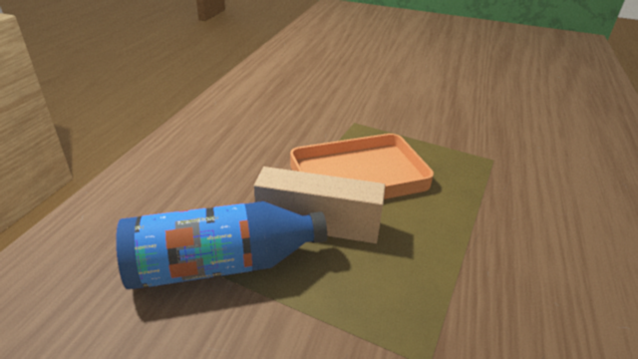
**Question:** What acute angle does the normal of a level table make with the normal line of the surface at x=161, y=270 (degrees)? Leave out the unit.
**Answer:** 83

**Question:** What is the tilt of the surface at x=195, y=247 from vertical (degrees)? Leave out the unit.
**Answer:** 38

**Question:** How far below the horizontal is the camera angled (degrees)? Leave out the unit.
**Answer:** 36

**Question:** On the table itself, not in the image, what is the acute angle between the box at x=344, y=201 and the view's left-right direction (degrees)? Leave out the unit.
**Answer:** 10

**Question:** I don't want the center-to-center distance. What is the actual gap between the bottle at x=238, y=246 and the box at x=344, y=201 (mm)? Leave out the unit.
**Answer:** 7

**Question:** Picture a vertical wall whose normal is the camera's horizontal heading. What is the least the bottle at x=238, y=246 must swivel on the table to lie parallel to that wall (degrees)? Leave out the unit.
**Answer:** 14

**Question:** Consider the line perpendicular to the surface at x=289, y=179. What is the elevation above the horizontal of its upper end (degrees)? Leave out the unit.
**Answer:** 90

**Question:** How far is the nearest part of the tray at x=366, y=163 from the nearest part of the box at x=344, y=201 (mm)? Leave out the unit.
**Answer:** 5

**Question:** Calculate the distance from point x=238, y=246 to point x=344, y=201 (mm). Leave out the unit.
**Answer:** 117

